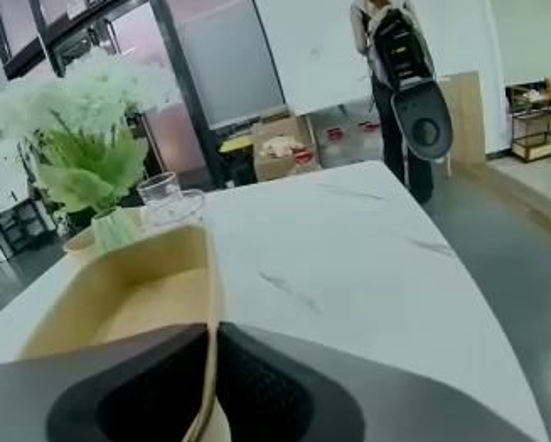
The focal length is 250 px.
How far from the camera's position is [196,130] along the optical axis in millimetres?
2674

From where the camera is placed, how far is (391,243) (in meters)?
0.296

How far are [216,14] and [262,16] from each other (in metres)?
0.573

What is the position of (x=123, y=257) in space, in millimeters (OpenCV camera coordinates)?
(-110, 29, 166)

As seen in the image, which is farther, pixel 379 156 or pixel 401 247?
pixel 379 156

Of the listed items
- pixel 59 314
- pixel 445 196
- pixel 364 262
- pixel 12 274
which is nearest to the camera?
pixel 59 314

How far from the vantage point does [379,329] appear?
205 mm

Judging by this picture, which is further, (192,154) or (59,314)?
(192,154)

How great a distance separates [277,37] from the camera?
205.3 centimetres

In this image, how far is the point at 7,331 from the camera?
25.6 centimetres

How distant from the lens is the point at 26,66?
2.095 m

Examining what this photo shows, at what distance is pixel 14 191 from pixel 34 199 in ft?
1.701

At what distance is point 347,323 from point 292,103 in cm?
245.0

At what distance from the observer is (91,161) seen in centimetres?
18.4

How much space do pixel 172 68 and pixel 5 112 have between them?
9.474ft

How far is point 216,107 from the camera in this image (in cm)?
260.2

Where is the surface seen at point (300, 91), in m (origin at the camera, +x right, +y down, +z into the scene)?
(0.273, -1.204, 2.273)

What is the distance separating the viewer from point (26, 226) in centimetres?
271.6

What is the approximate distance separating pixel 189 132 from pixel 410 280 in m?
2.912

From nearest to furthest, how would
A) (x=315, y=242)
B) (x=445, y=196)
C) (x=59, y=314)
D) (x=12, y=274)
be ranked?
(x=59, y=314) < (x=315, y=242) < (x=445, y=196) < (x=12, y=274)

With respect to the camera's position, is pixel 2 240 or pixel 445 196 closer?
pixel 445 196

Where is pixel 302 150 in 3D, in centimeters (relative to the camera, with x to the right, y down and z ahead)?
(19.6, -48.2, 176.2)

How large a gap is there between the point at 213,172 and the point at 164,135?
0.749 metres
